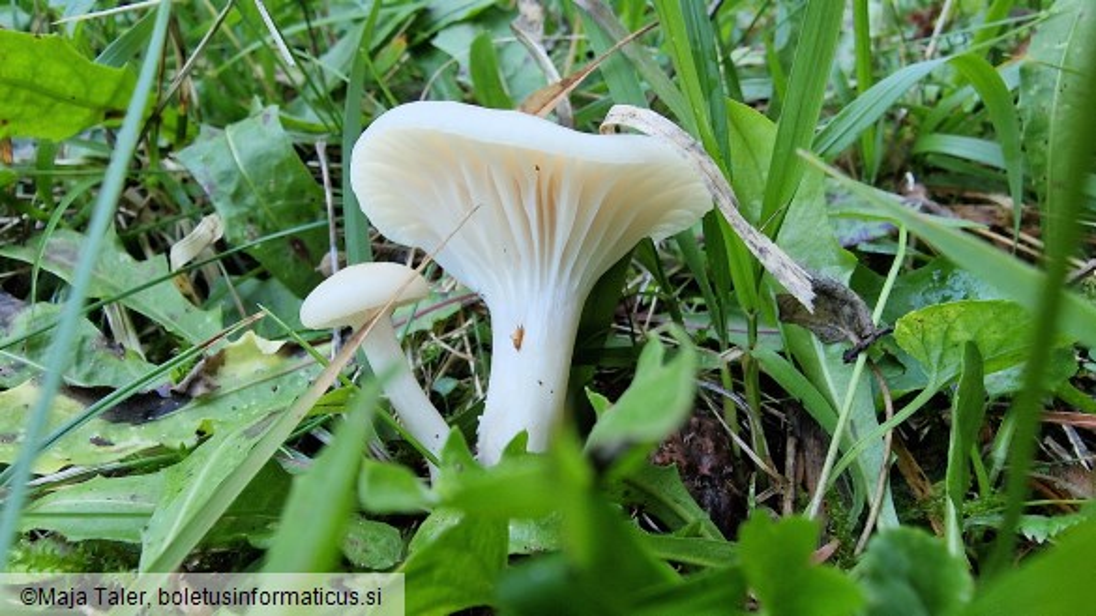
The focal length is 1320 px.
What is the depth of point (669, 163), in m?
0.180
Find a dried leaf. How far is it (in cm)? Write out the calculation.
Position in the image: (720, 195)
Edge pixels: (630, 105), (814, 298)
Apparent size = √((814 - 630)² + (298 - 105)²) = 267 px
True size ≈ 3.7 cm
Depth = focal length × true size / apparent size = 1320 × 3.7 / 267 = 18.3 cm
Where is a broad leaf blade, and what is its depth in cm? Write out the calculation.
Position in the image: (263, 195)
Edge pixels: (225, 128), (313, 285)
Apparent size = √((313 - 225)² + (285 - 128)²) = 180 px
True size ≈ 3.3 cm
Depth = focal length × true size / apparent size = 1320 × 3.3 / 180 = 24.2 cm
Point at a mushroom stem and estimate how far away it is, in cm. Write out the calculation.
Position in the image: (527, 371)
Edge pixels: (497, 461), (546, 298)
Apparent size = √((546 - 497)² + (461 - 298)²) = 170 px
True size ≈ 2.5 cm
Depth = focal length × true size / apparent size = 1320 × 2.5 / 170 = 19.4 cm
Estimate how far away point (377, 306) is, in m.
0.188
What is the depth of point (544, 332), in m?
0.195
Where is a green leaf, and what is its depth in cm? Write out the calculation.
Position in the image: (143, 502)
Edge pixels: (23, 513), (281, 504)
Apparent size = √((281 - 23)² + (513 - 504)²) = 258 px
True size ≈ 3.4 cm
Depth = focal length × true size / apparent size = 1320 × 3.4 / 258 = 17.4 cm
